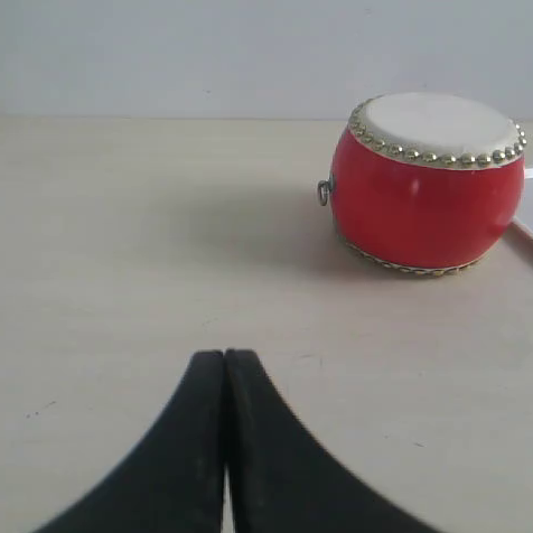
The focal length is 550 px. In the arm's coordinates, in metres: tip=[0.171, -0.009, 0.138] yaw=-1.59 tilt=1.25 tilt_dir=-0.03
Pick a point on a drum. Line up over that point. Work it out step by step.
Drum: at (424, 184)
Spot straight below the gripper: below the picture
Offset right in the picture ~ 0.138 m
Offset up in the picture ~ 0.239 m
Picture right, in the arm's axes = (cos(yaw), sin(yaw)) = (cos(-1.59), sin(-1.59)) = (-0.019, -1.000)
Picture up, in the arm's axes = (-sin(yaw), cos(yaw)) = (1.000, -0.019)
Move = offset right * picture right + offset up * picture up = 0.138 * (-0.019, -1.000) + 0.239 * (1.000, -0.019) = (0.236, -0.143) m
New position = tip + move = (0.171, -0.009) + (0.236, -0.143) = (0.407, -0.152) m
Length of the move = sqrt(0.236**2 + (-0.143)**2) = 0.276 m
Lined up before moving (within 0.02 m)? 0.276 >= 0.02, so no
